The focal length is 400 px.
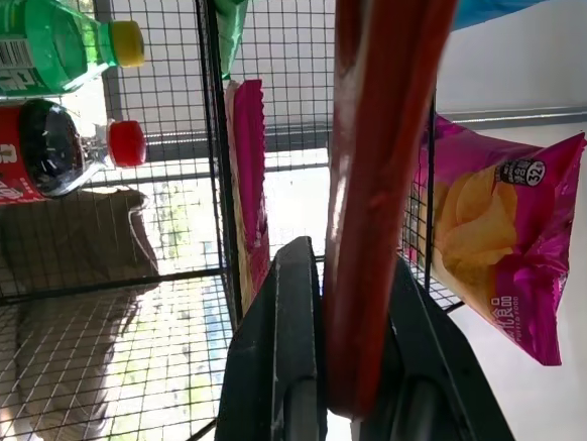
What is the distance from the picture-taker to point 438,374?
0.06m

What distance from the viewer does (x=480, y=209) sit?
24.7 centimetres

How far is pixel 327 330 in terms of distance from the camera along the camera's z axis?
0.211ft

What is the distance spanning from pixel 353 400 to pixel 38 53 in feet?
0.89

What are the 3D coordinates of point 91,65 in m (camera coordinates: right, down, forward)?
(-0.137, -0.106, 0.262)

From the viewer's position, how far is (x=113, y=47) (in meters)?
0.26

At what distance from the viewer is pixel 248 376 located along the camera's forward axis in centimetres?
6.2

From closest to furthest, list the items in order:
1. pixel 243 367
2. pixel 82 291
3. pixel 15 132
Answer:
pixel 243 367 < pixel 15 132 < pixel 82 291

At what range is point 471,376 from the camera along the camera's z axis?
0.06m

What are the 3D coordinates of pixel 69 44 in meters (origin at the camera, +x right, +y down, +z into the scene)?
(-0.143, -0.112, 0.245)

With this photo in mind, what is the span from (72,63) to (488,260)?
0.30 m

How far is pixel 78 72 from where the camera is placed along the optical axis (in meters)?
0.26

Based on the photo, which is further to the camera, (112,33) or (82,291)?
(82,291)

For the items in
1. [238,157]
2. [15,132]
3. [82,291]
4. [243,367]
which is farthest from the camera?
[82,291]

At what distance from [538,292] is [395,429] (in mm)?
228

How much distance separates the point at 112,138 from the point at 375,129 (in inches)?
9.14

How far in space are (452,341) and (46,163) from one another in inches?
9.62

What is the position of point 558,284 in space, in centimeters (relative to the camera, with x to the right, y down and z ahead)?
(16.6, 4.0, 25.0)

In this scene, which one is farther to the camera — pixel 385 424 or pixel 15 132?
pixel 15 132

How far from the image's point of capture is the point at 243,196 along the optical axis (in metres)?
0.16

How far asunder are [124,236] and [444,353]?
399 mm

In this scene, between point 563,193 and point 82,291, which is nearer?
point 563,193

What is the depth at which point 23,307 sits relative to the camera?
37.2cm
